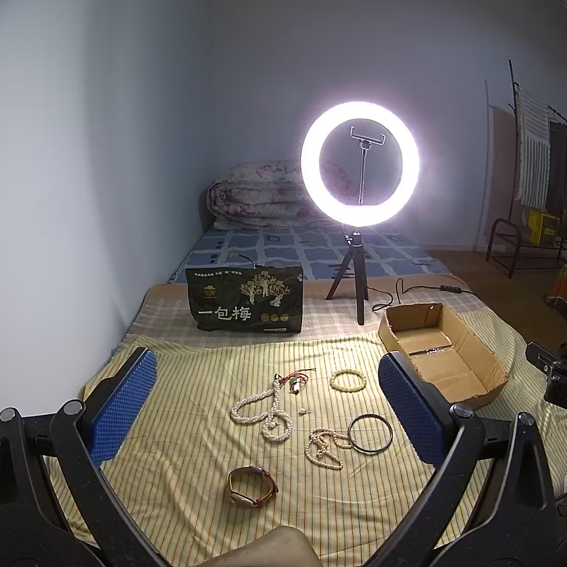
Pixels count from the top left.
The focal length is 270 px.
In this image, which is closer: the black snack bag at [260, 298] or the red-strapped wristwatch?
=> The red-strapped wristwatch
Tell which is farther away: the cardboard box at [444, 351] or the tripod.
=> The tripod
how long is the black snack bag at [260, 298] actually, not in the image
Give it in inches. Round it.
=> About 9 inches
